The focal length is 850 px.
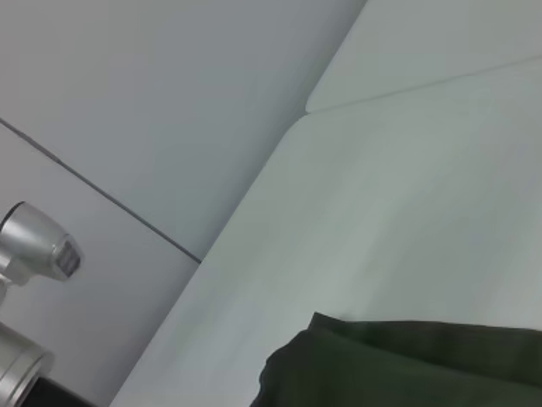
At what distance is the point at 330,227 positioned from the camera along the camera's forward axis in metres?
0.748

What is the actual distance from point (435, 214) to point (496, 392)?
0.210 m

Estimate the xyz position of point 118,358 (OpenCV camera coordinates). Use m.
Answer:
(-0.165, 0.169, 0.933)

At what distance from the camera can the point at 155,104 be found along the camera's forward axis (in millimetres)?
952

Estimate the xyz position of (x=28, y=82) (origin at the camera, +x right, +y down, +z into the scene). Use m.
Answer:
(-0.249, -0.124, 0.891)

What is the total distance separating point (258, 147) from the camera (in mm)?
1009

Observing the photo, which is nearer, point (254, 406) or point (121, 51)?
point (254, 406)

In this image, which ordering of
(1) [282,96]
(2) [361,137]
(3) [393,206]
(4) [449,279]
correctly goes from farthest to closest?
(1) [282,96], (2) [361,137], (3) [393,206], (4) [449,279]

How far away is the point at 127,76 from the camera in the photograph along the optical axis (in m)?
0.938

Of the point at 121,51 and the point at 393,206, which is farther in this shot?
the point at 121,51

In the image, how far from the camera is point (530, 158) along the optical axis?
0.570 m

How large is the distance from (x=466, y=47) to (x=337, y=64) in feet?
0.869

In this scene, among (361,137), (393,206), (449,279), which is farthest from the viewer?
(361,137)

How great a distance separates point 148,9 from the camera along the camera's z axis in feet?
3.111

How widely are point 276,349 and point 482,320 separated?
21.5 centimetres

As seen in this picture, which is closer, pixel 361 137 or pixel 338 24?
pixel 361 137

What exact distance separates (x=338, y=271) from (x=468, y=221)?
137mm

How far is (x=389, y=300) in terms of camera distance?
23.56 inches

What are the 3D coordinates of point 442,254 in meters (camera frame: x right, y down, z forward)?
(0.118, 0.035, 0.580)

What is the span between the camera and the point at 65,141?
2.979 ft

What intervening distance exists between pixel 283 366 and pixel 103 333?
382 millimetres

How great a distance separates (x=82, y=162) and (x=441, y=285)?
1.588 feet

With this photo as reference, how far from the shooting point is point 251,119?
1.006 m
